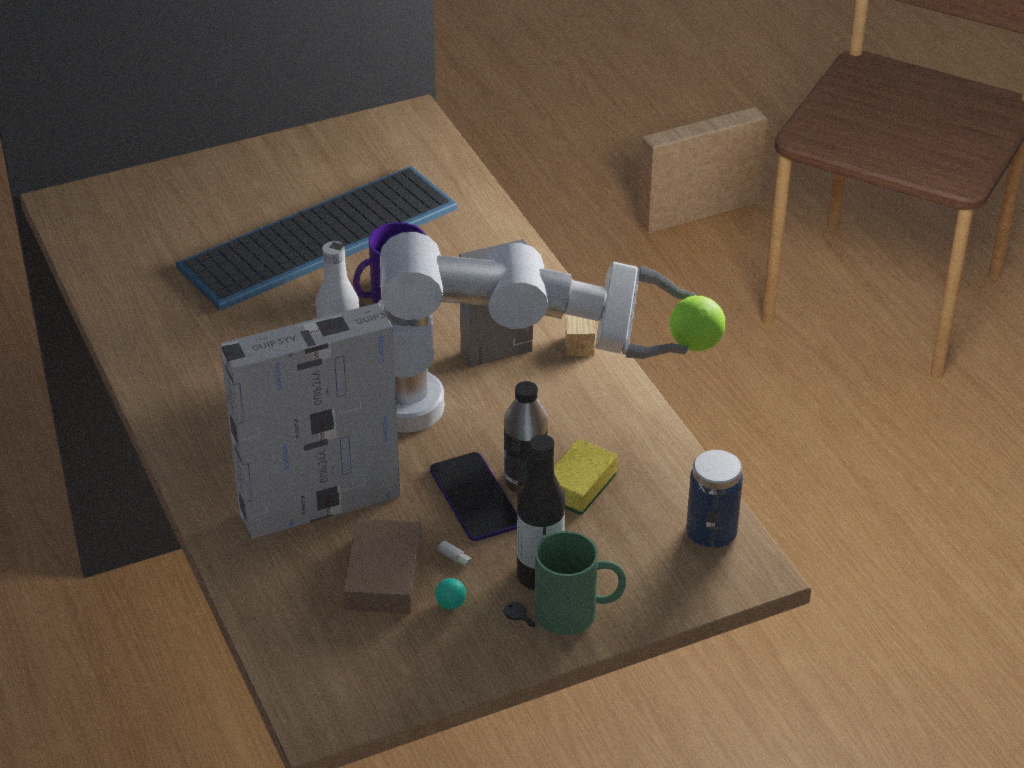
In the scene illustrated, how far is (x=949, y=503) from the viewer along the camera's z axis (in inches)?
160.66

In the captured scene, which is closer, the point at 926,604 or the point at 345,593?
the point at 345,593

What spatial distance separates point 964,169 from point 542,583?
187.7cm

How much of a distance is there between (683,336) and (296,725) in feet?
2.502

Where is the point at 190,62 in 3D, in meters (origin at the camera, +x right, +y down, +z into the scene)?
(-0.510, -0.510, 3.335)

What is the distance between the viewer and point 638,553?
108.30 inches

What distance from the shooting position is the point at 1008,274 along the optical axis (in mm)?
4628

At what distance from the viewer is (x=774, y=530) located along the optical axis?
13.199 feet

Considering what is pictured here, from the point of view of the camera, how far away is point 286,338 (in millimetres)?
2617

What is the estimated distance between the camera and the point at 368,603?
8.732 ft

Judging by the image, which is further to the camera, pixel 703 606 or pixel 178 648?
pixel 178 648

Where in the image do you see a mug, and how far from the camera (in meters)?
(570, 582), 2.580 meters

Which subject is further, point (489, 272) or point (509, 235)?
point (509, 235)

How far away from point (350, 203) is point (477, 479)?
2.145 feet

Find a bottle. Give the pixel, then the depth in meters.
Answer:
[538,507], 2.606 meters

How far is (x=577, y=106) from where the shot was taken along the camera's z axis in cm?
512.5

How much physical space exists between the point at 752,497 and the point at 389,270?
1.509 metres

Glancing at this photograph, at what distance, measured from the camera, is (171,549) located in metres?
3.971

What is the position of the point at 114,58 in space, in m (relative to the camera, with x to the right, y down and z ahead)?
(-0.619, -0.507, 3.272)
